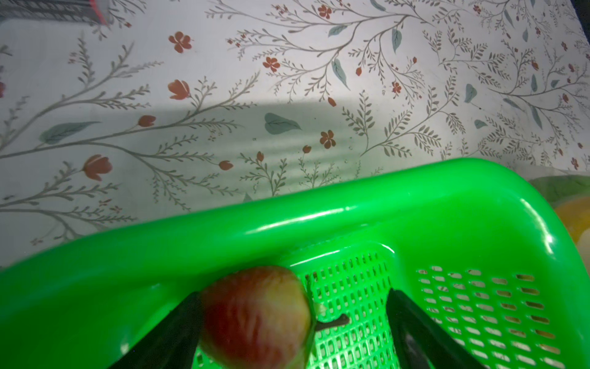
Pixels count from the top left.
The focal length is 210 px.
> If you want to line up with the red fruit near (257, 326), is it a left or a right move?
1: right 2: left
2
